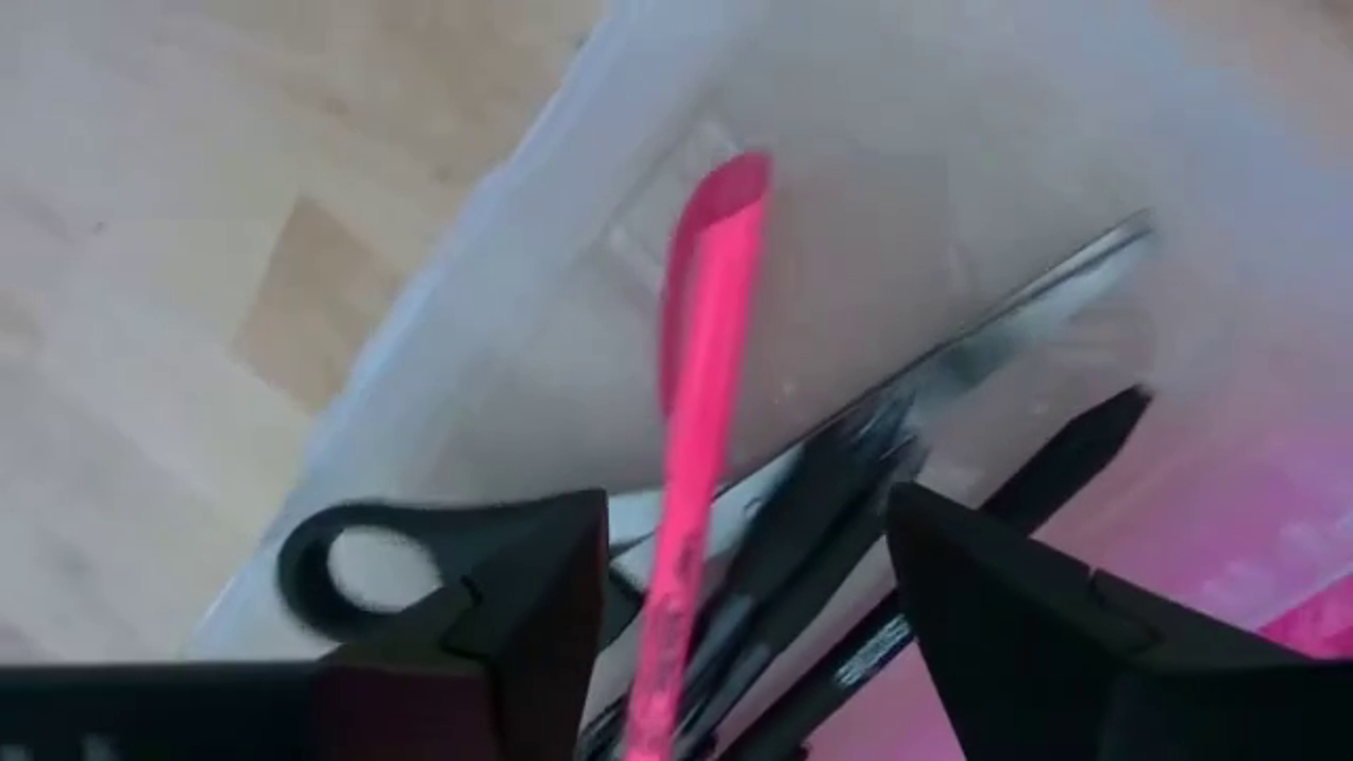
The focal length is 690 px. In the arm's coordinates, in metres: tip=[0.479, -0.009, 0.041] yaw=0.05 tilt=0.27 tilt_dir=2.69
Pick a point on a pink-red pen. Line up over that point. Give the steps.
Pink-red pen: at (705, 362)
Spot straight below the gripper: (765, 459)
Gap right in the picture ≈ -0.010 m
Gap up in the picture ≈ 0.021 m
Picture right, in the arm's axes = (cos(yaw), sin(yaw)) = (cos(0.05), sin(0.05)) = (0.999, 0.050)
Picture up, in the arm's axes = (-sin(yaw), cos(yaw)) = (-0.050, 0.999)
Move = gap right × picture right + gap up × picture up = -0.010 × (0.999, 0.050) + 0.021 × (-0.050, 0.999) = (-0.011, 0.020) m
New position = tip + move = (0.479, -0.009) + (-0.011, 0.020) = (0.468, 0.011) m
Distance to move = √((-0.011)² + 0.020²) = 0.023 m
Already lined up (within 0.02 m)? 0.023 ≥ 0.02, so no
